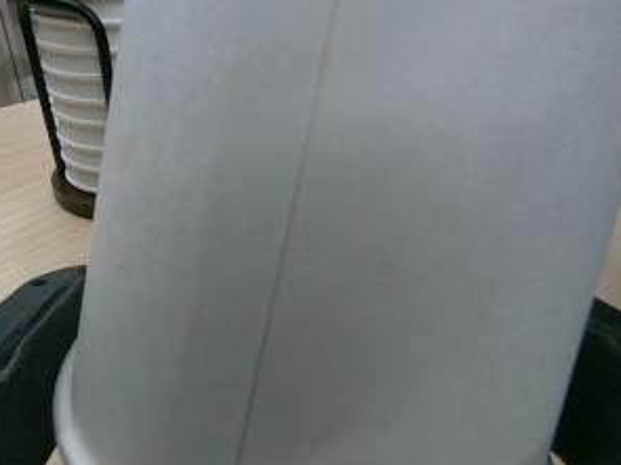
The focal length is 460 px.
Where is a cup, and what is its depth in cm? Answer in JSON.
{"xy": [331, 243], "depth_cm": 5.0}
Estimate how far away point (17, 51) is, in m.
1.60
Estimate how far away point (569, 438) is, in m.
0.07
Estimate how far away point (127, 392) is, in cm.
6.0
